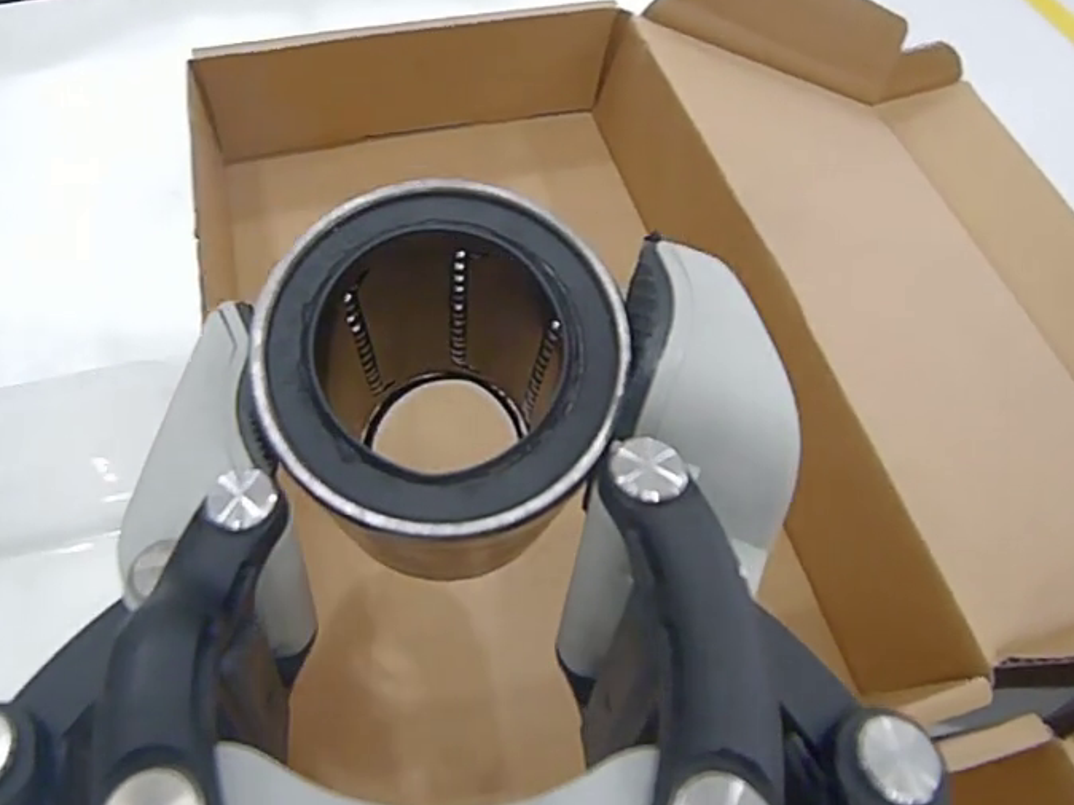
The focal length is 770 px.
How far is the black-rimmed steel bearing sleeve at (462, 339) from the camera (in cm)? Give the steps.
True size ≈ 5.1 cm
Endpoints: (318, 503), (562, 226)
Size in the image = sqrt((562 - 318)^2 + (503 - 226)^2) = 369 px
Depth = focal length * true size / size in the image = 770 * 5.1 / 369 = 10.6 cm
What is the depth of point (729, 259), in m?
0.322
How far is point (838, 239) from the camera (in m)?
0.329
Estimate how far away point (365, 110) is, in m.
0.390
